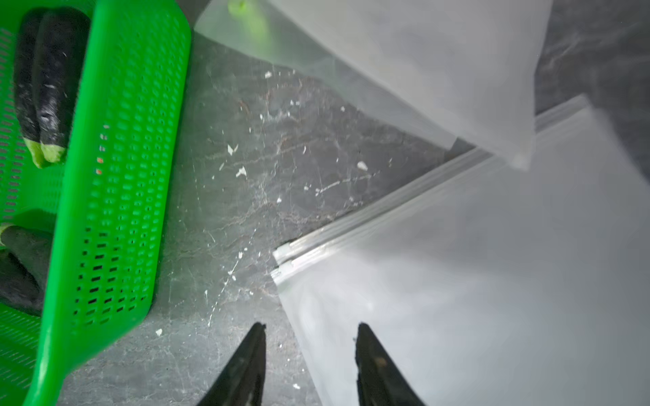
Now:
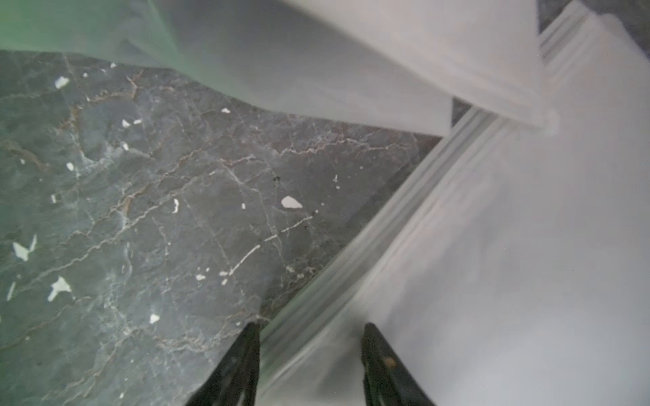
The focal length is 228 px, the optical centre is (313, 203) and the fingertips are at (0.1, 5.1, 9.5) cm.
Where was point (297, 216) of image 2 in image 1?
[363, 174]
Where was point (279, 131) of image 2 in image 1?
[367, 126]
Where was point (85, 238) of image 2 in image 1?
[258, 152]
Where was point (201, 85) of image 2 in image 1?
[334, 93]
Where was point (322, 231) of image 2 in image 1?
[374, 185]
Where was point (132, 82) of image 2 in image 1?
[300, 82]
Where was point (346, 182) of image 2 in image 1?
[395, 164]
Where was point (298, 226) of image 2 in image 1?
[362, 179]
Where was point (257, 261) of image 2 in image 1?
[336, 189]
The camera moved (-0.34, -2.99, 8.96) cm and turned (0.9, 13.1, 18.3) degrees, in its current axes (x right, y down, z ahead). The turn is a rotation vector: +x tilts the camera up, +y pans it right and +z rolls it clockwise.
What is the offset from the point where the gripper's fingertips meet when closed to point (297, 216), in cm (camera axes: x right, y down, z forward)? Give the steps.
Match in image 1: (363, 174)
Lens distortion: small, but non-square pixels can throw off triangulation
Depth by eye: about 10.0 cm
Right of the camera = (x - centre x) * depth / focal length = (297 - 313) * 10.0 / 228 = -0.7 cm
Down from the camera = (y - centre y) * depth / focal length = (216 - 203) * 10.0 / 228 = 0.6 cm
From the fingertips = (right, down, depth) - fingertips = (-0.7, 0.6, 10.0) - (0.1, 5.1, 9.5) = (-0.8, -4.5, 0.5) cm
Between the fingers? no
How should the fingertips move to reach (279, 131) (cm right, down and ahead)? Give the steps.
Match in image 1: (367, 126)
Lens distortion: small, but non-square pixels can throw off triangulation
Depth by eye: about 10.2 cm
Right of the camera: about -1.5 cm
Down from the camera: about -3.0 cm
From the fingertips = (right, down, depth) - fingertips = (-1.5, -3.0, 10.2) - (0.1, 5.1, 9.5) = (-1.6, -8.1, 0.7) cm
Between the fingers? no
